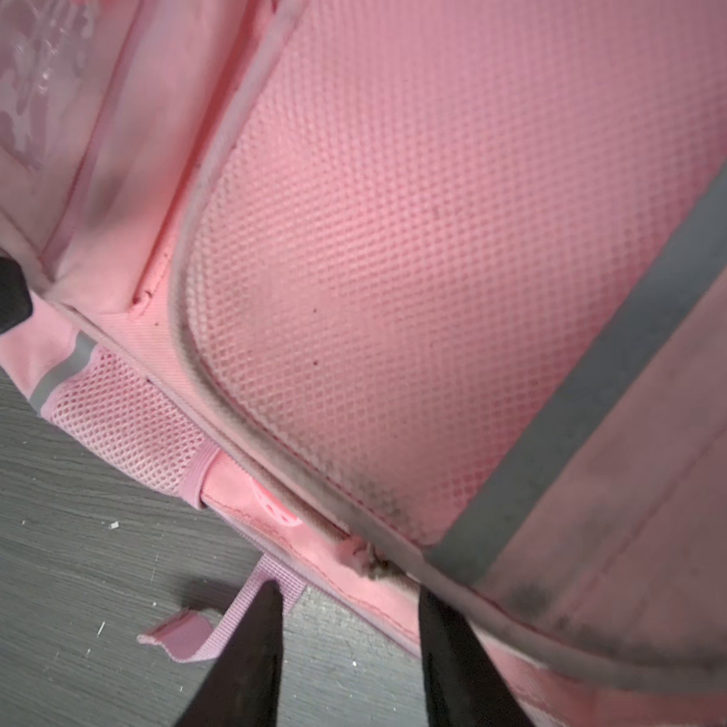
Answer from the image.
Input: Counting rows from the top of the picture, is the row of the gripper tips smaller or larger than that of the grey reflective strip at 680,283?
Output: The row number is larger for the gripper tips.
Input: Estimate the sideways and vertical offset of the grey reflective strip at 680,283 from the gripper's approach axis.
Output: You'd move 2.3 in right and 2.6 in up.
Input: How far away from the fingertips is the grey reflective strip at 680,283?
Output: 3.5 in from the fingertips.
